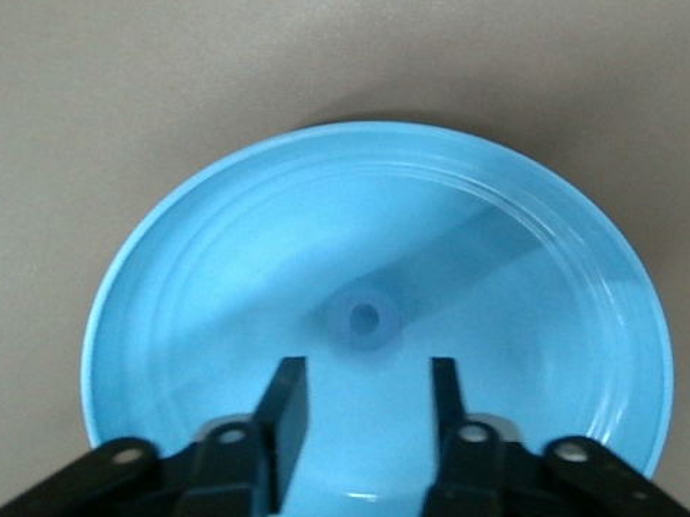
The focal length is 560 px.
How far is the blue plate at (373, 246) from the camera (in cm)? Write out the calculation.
Physical span ≈ 18.3 cm
Edges: (90, 319), (663, 319)
Apparent span = 663 - 90 = 573 px
Distance from the camera = focal length * physical span / apparent span = 560 * 18.3 / 573 = 17.9 cm
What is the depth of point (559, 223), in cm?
18.0
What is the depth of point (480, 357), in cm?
20.1
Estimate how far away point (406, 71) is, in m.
0.185
